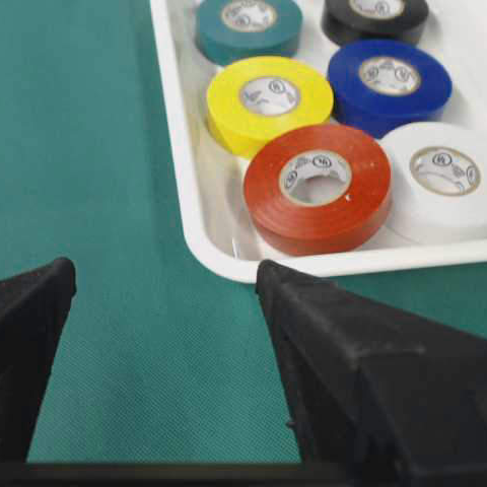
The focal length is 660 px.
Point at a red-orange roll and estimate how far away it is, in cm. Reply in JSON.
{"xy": [297, 227], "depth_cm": 32.2}
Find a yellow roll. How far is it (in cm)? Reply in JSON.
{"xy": [266, 96], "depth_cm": 40.9}
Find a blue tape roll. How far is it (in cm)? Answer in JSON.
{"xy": [390, 85], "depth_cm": 40.7}
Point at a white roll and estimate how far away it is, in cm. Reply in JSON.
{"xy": [450, 177], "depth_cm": 37.0}
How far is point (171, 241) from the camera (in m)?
0.348
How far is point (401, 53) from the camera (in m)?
0.413
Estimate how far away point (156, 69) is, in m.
0.436
